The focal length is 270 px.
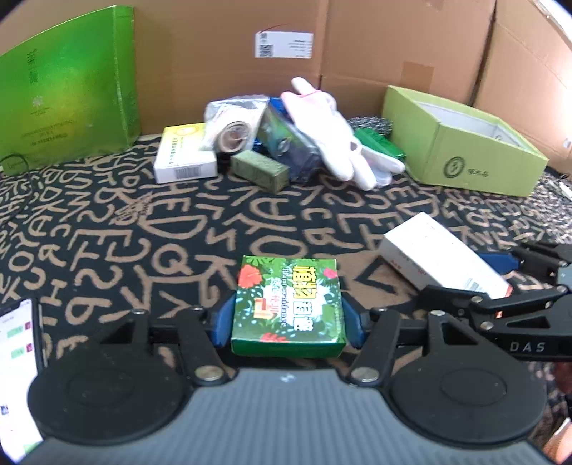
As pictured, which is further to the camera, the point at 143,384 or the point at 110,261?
the point at 110,261

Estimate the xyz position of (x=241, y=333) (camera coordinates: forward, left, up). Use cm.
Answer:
(12.3, 2.3, -4.9)

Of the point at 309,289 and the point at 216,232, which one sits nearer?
the point at 309,289

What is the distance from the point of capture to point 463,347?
64 millimetres

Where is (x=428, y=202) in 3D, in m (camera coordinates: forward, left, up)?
(0.286, -0.169, 0.037)

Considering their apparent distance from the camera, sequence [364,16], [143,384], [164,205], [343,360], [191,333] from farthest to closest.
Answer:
[364,16], [164,205], [343,360], [191,333], [143,384]

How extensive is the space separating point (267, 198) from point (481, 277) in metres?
0.206

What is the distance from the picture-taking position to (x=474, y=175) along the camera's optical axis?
1.007 feet

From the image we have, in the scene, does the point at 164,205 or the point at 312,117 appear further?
the point at 312,117

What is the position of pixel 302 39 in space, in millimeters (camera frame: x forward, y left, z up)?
(309, -22, 279)

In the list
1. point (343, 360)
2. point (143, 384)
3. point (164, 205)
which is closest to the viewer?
point (143, 384)

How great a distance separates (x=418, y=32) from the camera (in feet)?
1.007

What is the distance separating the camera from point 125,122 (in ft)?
0.952

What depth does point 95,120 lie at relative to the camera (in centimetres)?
26.6

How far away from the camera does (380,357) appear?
0.068 m

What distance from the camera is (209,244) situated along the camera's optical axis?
0.207 m

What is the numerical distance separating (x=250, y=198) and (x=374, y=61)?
1.020ft

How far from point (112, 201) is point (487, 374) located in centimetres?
30.9

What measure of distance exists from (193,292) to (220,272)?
0.025 metres

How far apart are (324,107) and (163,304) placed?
0.303 meters

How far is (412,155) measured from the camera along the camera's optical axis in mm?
326

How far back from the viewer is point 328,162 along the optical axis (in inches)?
10.11

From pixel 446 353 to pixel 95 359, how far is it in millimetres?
102
